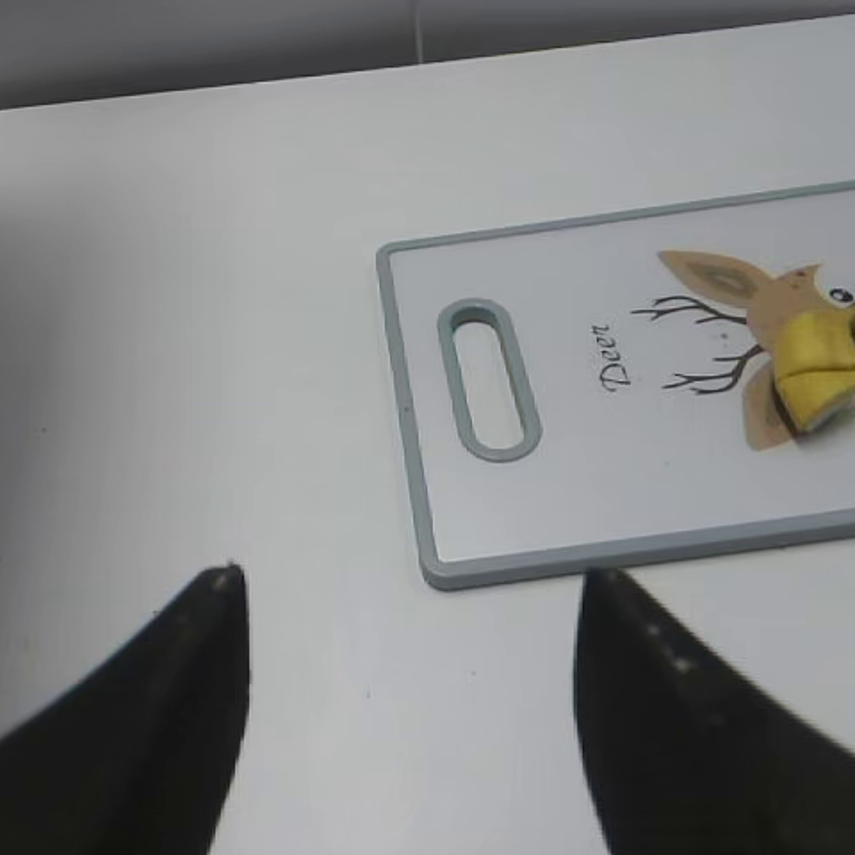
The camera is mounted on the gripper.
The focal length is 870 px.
Prompt: How far should the end effector advance along its axis to be level with the slotted handle at 488,378?
Response: Approximately 32.6 cm.

Prompt: hmm, the slotted handle at 488,378... left of my hand or right?
Response: Looks like right.

Prompt: Looking at the image, how far left or right of the fingertips is the cutting board at 426,464?
Response: 1.1 cm right, more or less.

Prompt: How far ahead of your fingertips is the cutting board at 426,464, counting only the way the gripper faces?
Response: Around 27.9 cm to go.

